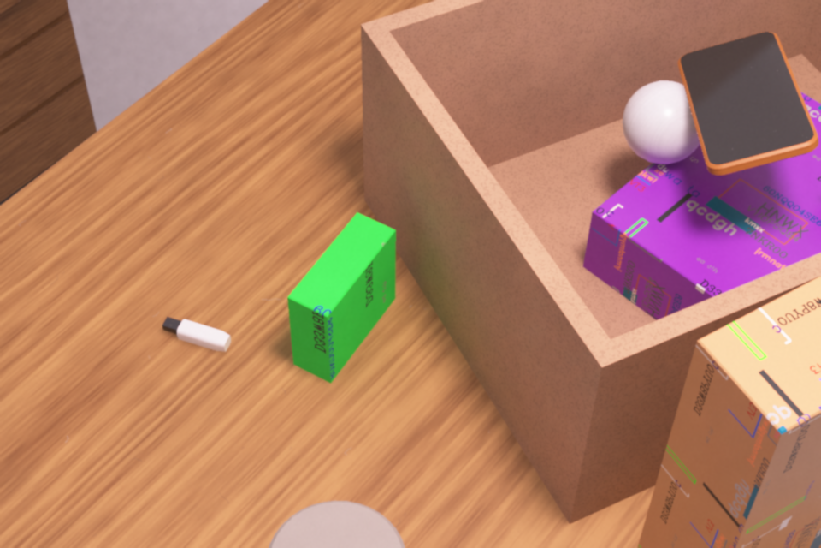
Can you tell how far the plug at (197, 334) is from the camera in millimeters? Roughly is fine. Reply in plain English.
Approximately 952 mm.
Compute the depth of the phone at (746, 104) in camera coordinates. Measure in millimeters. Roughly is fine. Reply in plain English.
Maybe 908 mm.
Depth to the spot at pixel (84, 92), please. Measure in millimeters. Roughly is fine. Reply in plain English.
The spot at pixel (84, 92) sits about 1995 mm away.
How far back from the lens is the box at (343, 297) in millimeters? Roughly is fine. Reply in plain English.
About 894 mm from the camera.
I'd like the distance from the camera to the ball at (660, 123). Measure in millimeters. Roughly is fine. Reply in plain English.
Estimated at 943 mm.
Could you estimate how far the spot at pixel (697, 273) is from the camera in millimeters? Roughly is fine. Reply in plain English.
About 922 mm from the camera.
